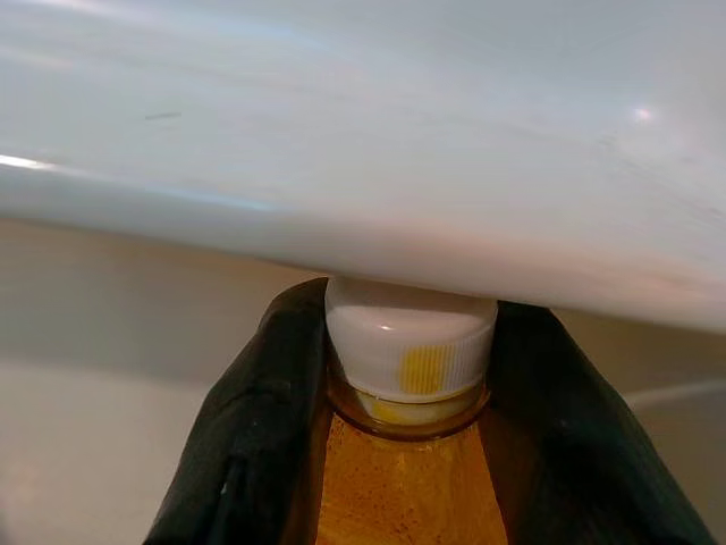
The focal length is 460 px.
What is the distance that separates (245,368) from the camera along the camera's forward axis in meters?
0.060

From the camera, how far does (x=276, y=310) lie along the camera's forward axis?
7.3 centimetres

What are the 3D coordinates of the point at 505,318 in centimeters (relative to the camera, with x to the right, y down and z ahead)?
(2.3, 0.8, 7.5)

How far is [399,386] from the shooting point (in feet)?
0.230

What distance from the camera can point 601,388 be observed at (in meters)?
0.064

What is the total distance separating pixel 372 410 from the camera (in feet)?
0.237

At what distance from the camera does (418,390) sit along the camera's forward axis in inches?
2.74

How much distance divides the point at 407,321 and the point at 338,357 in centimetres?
1.3

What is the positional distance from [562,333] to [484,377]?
1.4 centimetres

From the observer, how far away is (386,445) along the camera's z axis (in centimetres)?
7.2

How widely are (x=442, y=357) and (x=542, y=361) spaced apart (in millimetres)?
14

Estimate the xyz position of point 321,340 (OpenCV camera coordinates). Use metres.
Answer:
(-0.007, 0.012, 0.072)

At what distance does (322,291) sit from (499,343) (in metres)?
0.030

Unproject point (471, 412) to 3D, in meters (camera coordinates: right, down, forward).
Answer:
(0.016, 0.021, 0.067)

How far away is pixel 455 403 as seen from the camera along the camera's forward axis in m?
0.069

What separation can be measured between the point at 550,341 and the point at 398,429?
0.027 metres

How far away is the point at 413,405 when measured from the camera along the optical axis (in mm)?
71
